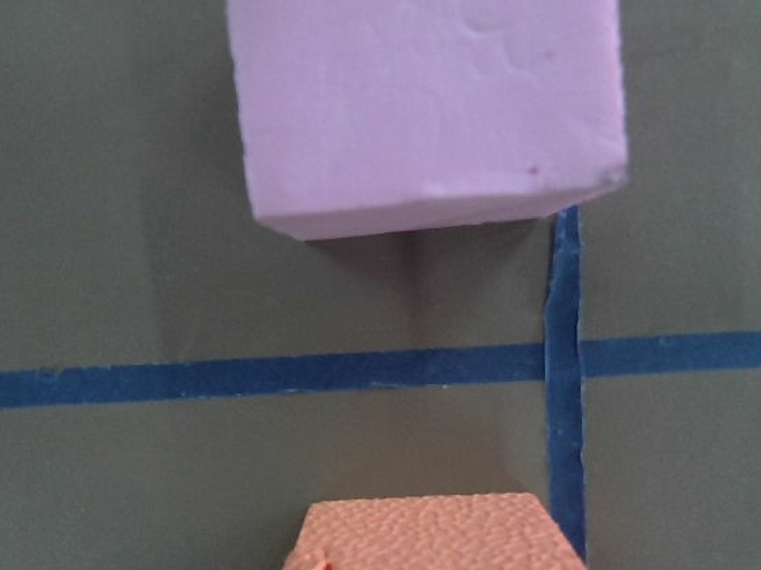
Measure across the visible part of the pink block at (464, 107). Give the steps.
Physical size ~ 6.3 cm
Edges: (239, 122), (623, 98)
Size in pixels = sqrt((623 - 239)**2 + (122 - 98)**2) = 385 px
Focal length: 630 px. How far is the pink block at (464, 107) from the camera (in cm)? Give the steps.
Distance from the camera = focal length * physical size / size in pixels = 630 * 6.3 / 385 = 10.3 cm
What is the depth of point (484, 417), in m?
0.167
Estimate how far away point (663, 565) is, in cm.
17.1
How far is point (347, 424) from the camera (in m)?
0.168
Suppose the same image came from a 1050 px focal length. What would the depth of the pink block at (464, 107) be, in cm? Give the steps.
Distance from the camera = focal length * physical size / size in pixels = 1050 * 6.3 / 385 = 17.2 cm
